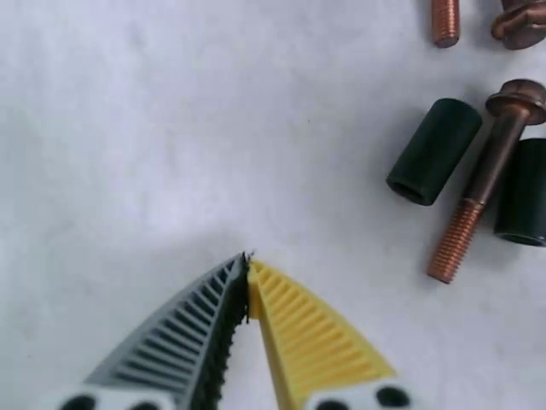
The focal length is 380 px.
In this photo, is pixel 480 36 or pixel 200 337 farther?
pixel 480 36

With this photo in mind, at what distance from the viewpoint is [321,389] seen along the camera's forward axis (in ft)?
0.26

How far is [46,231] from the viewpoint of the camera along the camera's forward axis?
14.8 centimetres

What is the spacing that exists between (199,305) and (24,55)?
0.13m

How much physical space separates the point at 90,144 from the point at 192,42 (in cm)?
5.8

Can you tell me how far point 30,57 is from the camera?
6.25 inches

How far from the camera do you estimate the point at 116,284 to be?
14.4 centimetres

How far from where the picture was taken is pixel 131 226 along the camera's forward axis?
14.7cm

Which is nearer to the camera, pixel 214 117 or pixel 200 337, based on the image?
pixel 200 337

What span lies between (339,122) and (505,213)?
0.217 feet

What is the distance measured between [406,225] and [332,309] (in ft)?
0.19

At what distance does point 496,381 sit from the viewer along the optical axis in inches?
5.24

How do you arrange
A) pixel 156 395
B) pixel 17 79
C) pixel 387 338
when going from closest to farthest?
pixel 156 395, pixel 387 338, pixel 17 79

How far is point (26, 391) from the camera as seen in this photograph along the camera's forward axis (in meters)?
0.14

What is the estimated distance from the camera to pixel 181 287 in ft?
0.47

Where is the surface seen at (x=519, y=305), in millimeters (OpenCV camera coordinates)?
(87, 35, 136)

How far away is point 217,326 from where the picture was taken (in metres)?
0.09

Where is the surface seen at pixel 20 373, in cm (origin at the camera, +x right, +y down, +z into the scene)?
(-9.3, 6.2, 14.1)

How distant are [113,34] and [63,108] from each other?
3.6 centimetres

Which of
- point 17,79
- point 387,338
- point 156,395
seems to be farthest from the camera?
point 17,79

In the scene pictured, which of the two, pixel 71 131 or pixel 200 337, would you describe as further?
pixel 71 131

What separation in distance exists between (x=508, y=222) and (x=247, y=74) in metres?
0.11

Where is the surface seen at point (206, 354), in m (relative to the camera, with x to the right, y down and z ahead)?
(-0.015, 0.033, 0.084)
